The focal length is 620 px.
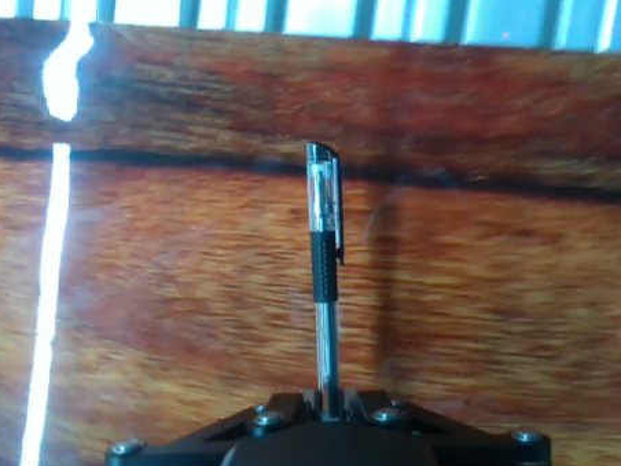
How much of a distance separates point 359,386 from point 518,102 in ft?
0.486

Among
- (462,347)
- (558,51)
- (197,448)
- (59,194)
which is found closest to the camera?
(197,448)

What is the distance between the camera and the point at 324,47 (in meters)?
0.276

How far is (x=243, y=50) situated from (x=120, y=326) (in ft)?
0.474

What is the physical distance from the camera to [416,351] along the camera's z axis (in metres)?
0.286

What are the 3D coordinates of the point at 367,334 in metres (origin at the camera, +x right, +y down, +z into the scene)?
(0.027, 0.047, 0.288)

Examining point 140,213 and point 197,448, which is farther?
point 140,213

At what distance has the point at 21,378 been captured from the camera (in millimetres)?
319

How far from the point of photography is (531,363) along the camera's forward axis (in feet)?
0.911

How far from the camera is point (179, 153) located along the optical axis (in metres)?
0.292

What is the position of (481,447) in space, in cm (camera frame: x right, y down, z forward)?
(3.2, 4.0, 11.6)

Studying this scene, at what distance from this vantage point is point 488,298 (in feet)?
0.910

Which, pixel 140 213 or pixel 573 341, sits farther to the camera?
pixel 140 213

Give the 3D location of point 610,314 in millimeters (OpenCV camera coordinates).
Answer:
(132, 36, 269)

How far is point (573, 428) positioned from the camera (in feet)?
0.913

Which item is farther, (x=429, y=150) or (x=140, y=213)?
(x=140, y=213)

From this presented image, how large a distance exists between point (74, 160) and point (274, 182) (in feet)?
0.316

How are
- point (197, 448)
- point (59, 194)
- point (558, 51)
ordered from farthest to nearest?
point (59, 194) > point (558, 51) > point (197, 448)

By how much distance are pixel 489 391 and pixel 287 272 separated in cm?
10.8

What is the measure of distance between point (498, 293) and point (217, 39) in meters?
0.171

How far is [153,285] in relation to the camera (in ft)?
0.990

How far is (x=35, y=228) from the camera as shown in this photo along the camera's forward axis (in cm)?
30.8

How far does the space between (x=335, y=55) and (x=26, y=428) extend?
0.786 ft
